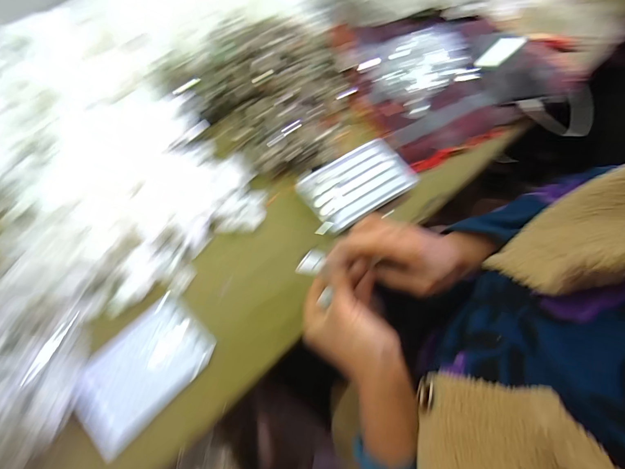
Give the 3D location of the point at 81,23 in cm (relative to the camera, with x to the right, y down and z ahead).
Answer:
(-37.3, -34.0, 52.5)

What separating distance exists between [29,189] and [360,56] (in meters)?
0.539

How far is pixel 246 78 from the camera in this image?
0.488 m

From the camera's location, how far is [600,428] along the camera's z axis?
180mm

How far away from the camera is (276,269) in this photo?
412mm

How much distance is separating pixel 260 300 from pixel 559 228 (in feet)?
1.034

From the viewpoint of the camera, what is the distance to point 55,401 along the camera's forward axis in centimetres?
31.7

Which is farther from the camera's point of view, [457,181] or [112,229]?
[457,181]

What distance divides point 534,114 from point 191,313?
556 mm

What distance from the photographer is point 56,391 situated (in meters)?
0.321

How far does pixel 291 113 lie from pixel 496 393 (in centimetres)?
40.8

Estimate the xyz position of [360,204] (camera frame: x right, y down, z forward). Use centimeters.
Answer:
(6.4, -4.0, 43.5)

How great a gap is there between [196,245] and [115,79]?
34.1 cm

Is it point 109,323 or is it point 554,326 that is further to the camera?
point 109,323

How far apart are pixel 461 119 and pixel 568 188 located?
17.5 centimetres

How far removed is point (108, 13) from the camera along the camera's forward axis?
534mm

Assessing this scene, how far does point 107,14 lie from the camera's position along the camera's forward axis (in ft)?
1.750

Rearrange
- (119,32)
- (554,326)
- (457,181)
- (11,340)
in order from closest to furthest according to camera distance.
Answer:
(554,326)
(11,340)
(457,181)
(119,32)

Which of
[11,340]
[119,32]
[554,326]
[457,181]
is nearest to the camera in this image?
[554,326]

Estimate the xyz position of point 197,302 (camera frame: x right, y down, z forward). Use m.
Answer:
(-0.138, 0.082, 0.391)

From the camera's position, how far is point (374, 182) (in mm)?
449

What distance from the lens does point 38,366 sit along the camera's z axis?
0.336 meters
